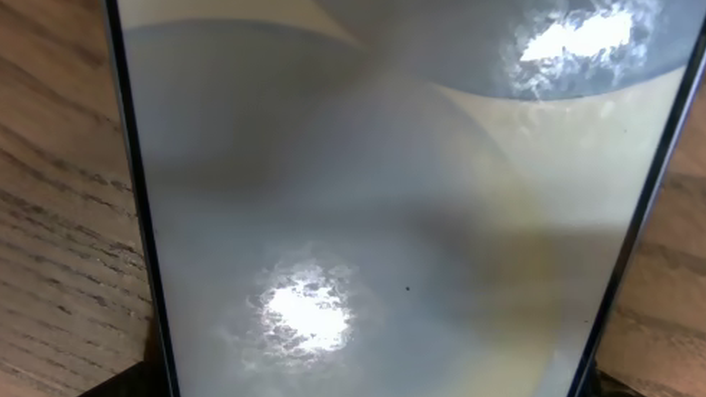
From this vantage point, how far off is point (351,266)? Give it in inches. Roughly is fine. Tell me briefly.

Measured from the camera, point (351,266) is 3in away.

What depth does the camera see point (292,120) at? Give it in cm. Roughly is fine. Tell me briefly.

Relative to the camera, point (292,120) sits at a depth of 7cm.

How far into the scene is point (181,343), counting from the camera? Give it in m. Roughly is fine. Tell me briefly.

Relative to the camera, point (181,343) sits at a depth of 0.09m.

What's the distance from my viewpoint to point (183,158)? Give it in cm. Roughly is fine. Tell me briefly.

Point (183,158) lies at roughly 8cm from the camera.

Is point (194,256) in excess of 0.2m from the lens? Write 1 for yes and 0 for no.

0

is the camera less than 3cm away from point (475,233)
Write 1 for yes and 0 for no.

0

